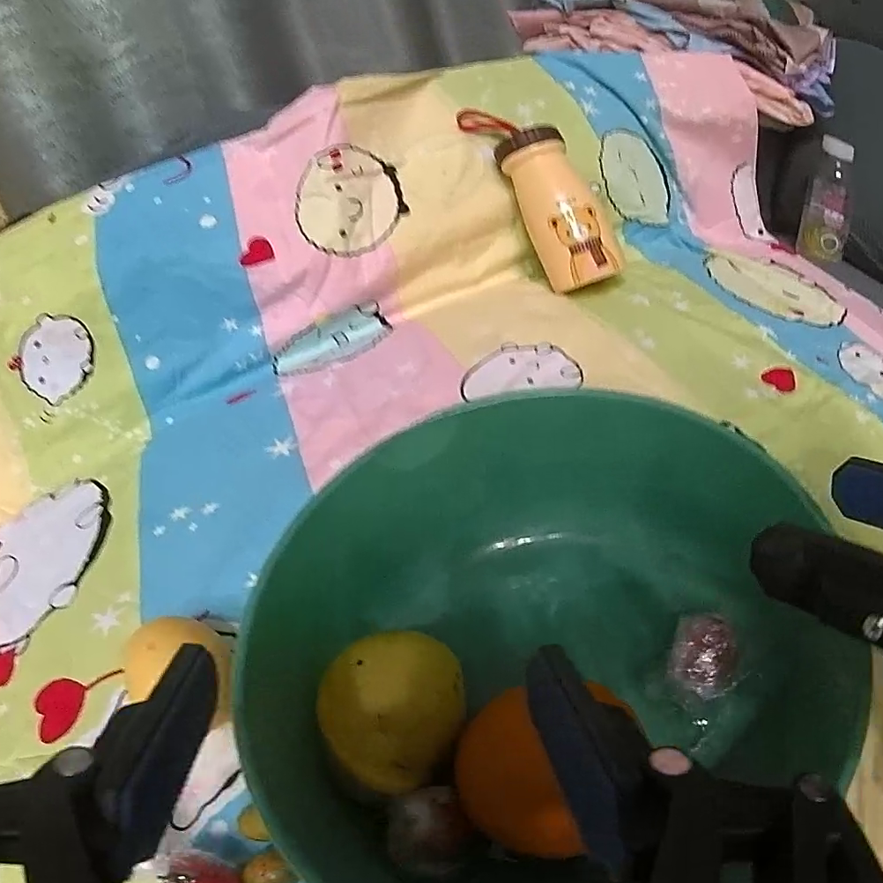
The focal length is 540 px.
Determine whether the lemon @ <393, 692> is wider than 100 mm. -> Nope
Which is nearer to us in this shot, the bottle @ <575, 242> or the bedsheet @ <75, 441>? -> The bottle
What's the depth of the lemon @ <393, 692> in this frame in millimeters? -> 176 mm
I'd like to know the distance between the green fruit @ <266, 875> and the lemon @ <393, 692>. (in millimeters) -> 93 mm
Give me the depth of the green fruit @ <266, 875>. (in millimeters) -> 172 mm
